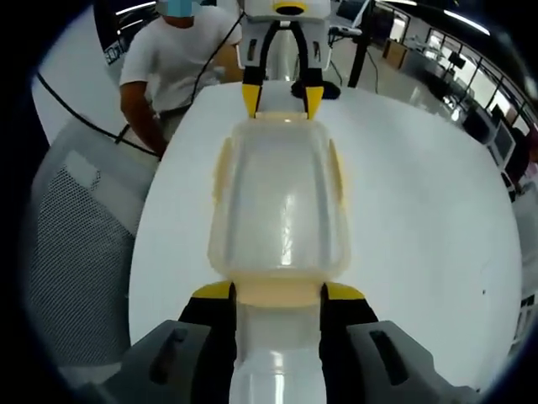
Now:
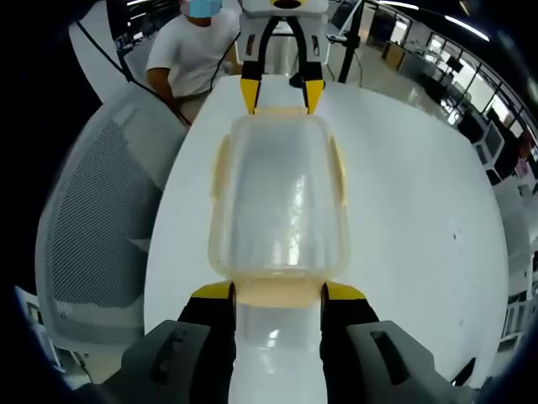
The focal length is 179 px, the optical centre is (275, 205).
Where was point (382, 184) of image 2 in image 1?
[423, 253]
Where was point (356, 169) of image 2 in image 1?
[394, 237]
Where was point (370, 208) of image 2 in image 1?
[406, 295]
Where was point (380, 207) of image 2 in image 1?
[417, 289]
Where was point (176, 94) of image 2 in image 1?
[161, 108]
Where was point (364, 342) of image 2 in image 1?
on the gripper
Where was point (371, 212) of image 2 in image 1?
[406, 300]
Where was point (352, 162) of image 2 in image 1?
[388, 226]
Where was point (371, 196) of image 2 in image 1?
[408, 277]
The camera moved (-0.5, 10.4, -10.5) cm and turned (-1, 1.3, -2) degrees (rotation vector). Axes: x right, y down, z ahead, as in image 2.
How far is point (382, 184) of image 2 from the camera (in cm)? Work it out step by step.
Match in image 1: (423, 253)
Lens distortion: too large to triangulate
Estimated depth ~ 28.0 cm
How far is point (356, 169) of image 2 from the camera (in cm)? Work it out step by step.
Match in image 1: (394, 237)
Lens distortion: too large to triangulate
Estimated depth ~ 29.1 cm
